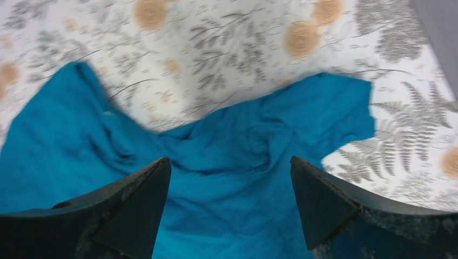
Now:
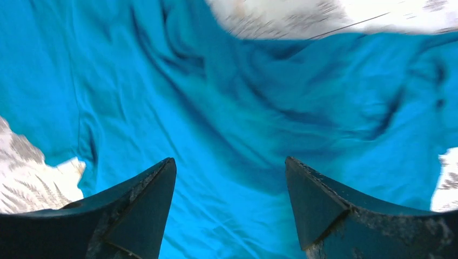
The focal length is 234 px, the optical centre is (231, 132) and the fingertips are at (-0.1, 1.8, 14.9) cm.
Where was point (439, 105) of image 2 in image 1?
[294, 134]
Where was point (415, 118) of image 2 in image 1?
[288, 145]
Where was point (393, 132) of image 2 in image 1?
[279, 159]
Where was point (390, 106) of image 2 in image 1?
[266, 144]
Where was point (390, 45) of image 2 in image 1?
[245, 108]
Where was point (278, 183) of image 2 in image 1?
[220, 226]
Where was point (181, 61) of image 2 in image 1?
[125, 159]
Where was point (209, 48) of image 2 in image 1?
[140, 146]
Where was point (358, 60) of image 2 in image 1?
[230, 123]
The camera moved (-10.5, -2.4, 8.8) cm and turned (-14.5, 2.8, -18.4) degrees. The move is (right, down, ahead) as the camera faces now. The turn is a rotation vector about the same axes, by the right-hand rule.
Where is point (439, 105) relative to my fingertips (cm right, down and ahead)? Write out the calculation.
Match in image 1: (294, 134)
Lens distortion: small
Corrected for the turn = (294, 134) rotated by (14.5, -2.8, 18.4) degrees = (289, 93)
Shift in x = 289 - 439 = -150 px
Pixels from centre = 289 - 231 = 58 px
Depth = (focal length · move right - pixels from centre · move ahead) / shift = (234 · (-10.5) - 58 · 8.8) / (-150) = (-2457 - 510.4) / (-150) = -2967.4 / (-150) = 19.8 cm
Right of the camera ≈ 17.9 cm
Down from the camera ≈ -2.3 cm
From the fingertips = (right, down, depth) - fingertips = (17.9, -2.3, 19.8) - (-0.1, 1.8, 14.9) = (18.0, -4.1, 4.9) cm
If I closed now, would that point be between the fingertips? no
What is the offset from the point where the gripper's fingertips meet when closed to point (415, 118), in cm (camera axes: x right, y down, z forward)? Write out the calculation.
Match in image 1: (288, 145)
Lens distortion: small
Corrected for the turn = (288, 145) rotated by (14.5, -2.8, 18.4) degrees = (279, 102)
Shift in x = 279 - 415 = -136 px
Pixels from centre = 279 - 231 = 48 px
Depth = (focal length · move right - pixels from centre · move ahead) / shift = (234 · (-10.5) - 48 · 8.8) / (-136) = (-2457 - 422.4) / (-136) = -2879.4 / (-136) = 21.2 cm
Right of the camera ≈ 16.9 cm
Down from the camera ≈ -1.3 cm
From the fingertips = (right, down, depth) - fingertips = (16.9, -1.3, 21.2) - (-0.1, 1.8, 14.9) = (17.0, -3.1, 6.3) cm
If I closed now, would that point be between the fingertips? no
